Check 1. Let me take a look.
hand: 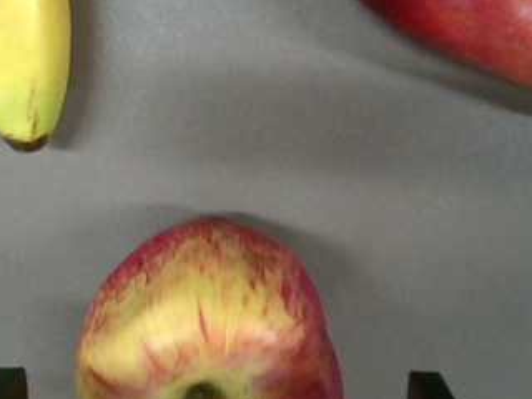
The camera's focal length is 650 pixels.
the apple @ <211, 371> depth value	14.9cm.
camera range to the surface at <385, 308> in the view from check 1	21.4cm.
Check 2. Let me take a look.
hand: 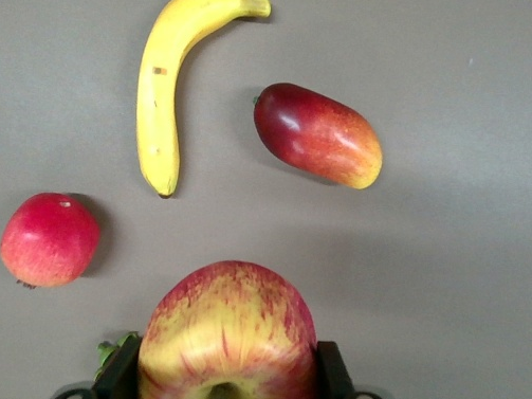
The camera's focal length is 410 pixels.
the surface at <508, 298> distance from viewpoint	41.6cm.
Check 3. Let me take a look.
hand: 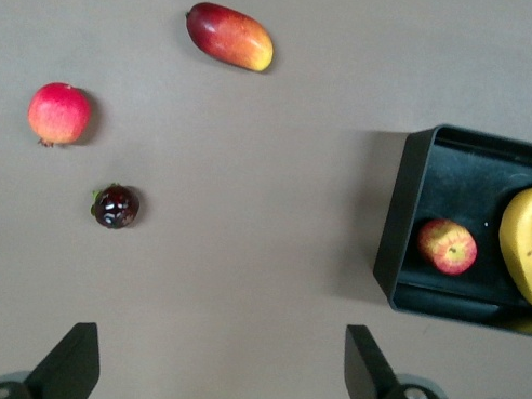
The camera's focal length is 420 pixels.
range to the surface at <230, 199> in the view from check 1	20.5cm.
